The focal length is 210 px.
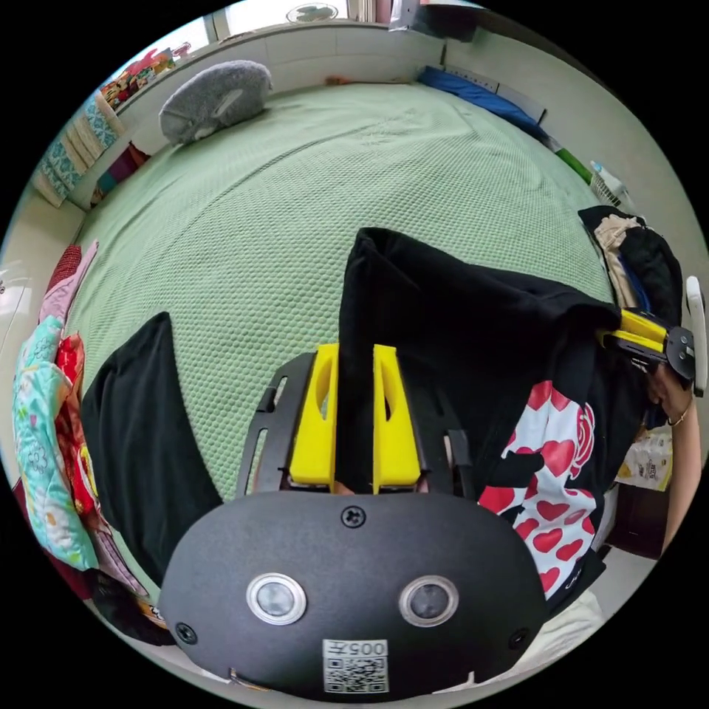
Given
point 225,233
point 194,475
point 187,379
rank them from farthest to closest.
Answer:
point 225,233 > point 187,379 > point 194,475

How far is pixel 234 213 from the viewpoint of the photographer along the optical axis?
0.730 feet

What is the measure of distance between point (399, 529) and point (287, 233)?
27.9 cm

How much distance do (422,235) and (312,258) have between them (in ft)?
0.438

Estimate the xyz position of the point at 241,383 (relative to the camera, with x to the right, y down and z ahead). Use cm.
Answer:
(-11.7, 2.3, 18.7)

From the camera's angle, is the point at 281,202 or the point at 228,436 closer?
the point at 228,436

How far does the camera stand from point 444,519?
0.149 ft

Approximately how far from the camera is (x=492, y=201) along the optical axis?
22.9 centimetres

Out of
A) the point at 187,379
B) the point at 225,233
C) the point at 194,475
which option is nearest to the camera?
the point at 194,475

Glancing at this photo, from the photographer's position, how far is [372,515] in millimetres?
47

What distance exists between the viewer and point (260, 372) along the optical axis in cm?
19.0

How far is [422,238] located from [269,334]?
205 mm

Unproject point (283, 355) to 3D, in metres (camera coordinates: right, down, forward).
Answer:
(-0.072, -0.005, 0.193)

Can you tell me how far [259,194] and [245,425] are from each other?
317 millimetres

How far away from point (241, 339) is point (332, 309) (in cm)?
10.0

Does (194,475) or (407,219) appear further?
(407,219)

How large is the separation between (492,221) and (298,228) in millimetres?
272

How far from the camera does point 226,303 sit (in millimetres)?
199

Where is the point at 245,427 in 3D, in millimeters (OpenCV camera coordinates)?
(-111, 65, 181)

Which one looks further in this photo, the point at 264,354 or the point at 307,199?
the point at 307,199

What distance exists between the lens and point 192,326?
193 millimetres

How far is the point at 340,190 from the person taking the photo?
228mm

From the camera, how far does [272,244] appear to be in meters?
0.212
